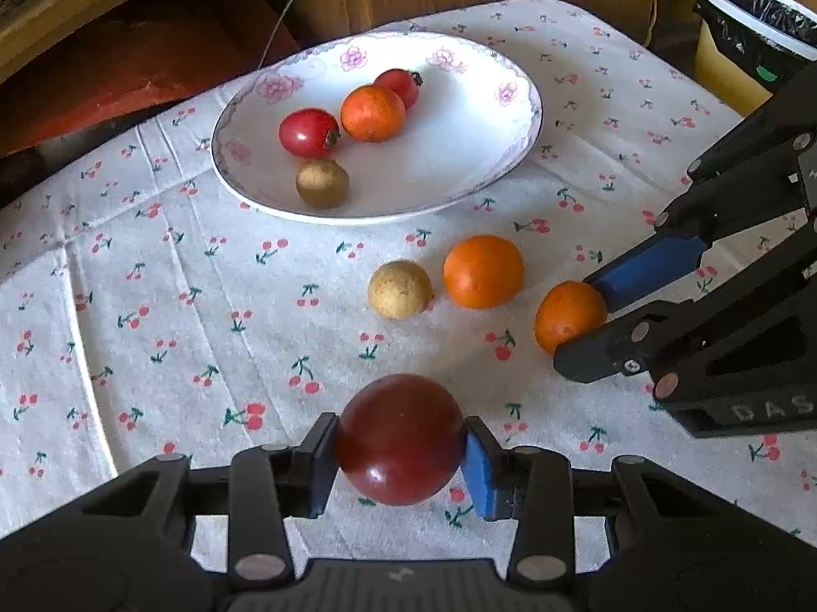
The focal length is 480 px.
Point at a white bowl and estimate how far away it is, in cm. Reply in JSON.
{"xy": [473, 121], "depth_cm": 26.4}
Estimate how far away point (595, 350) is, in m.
0.149
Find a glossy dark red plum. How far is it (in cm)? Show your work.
Location: (402, 429)
Edges: (349, 478), (454, 398)
Size in the image = √((454 - 349)² + (478 - 398)²) = 132 px
Actual size ≈ 4.0 cm
Distance from the camera = focal length × actual size / size in the image = 480 × 4.0 / 132 = 14.5 cm
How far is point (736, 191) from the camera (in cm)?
12.1
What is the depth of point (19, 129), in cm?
25.9
